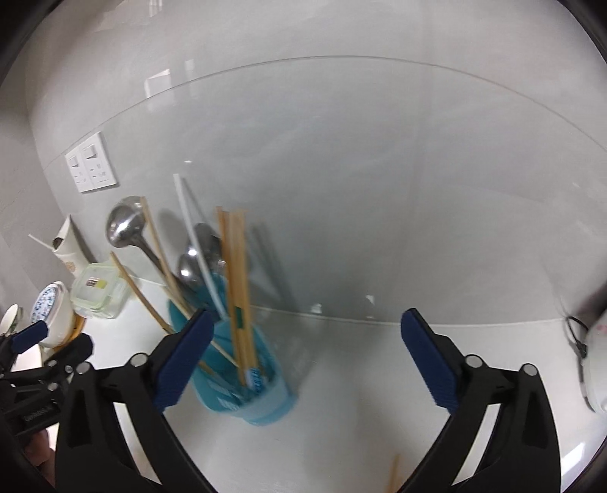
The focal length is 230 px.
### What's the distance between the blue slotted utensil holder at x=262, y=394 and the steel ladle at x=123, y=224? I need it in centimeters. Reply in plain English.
distance from the blue slotted utensil holder at x=262, y=394 to the steel ladle at x=123, y=224 is roughly 21.9 cm

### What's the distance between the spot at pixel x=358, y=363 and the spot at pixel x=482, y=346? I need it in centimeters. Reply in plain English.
distance from the spot at pixel x=358, y=363 to the spot at pixel x=482, y=346 is roughly 21.4 cm

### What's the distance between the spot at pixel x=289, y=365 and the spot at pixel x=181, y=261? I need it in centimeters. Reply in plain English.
distance from the spot at pixel x=289, y=365 to the spot at pixel x=181, y=261 is roughly 20.2 cm

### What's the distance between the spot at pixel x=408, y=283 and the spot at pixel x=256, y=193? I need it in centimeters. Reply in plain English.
distance from the spot at pixel x=408, y=283 to the spot at pixel x=256, y=193 is roughly 20.6 cm

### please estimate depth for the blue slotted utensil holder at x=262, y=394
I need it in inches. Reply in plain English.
Looking through the camera, the blue slotted utensil holder at x=262, y=394 is about 6.2 in away.

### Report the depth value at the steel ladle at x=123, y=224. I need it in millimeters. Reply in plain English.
The steel ladle at x=123, y=224 has a depth from the camera of 193 mm.

